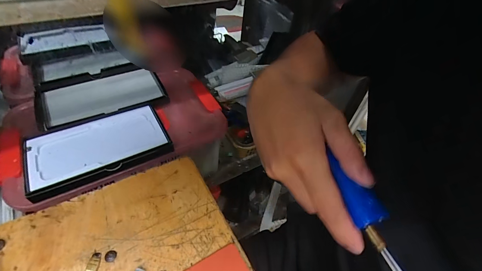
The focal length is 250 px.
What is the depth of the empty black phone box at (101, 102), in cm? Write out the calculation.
Endpoints: (35, 109), (159, 79)
True size ≈ 21.1 cm
Apparent size = √((159 − 35)² + (109 − 79)²) = 128 px
Distance from the camera = focal length × true size / apparent size = 250 × 21.1 / 128 = 41.2 cm
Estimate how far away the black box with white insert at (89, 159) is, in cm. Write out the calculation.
Endpoints: (23, 173), (162, 124)
True size ≈ 20.5 cm
Apparent size = √((162 − 23)² + (173 − 124)²) = 147 px
Distance from the camera = focal length × true size / apparent size = 250 × 20.5 / 147 = 34.9 cm
